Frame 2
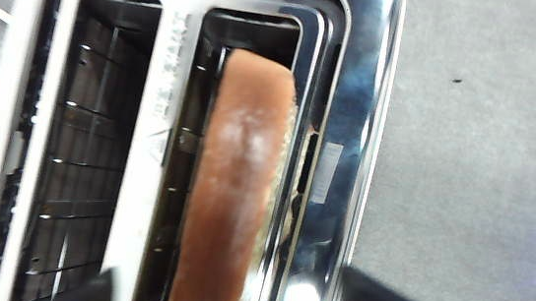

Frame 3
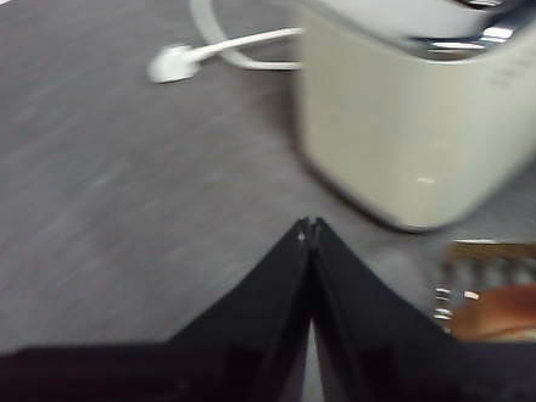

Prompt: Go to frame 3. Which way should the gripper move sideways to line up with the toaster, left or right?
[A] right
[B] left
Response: A

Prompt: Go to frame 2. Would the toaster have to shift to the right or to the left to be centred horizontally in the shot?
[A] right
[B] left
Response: A

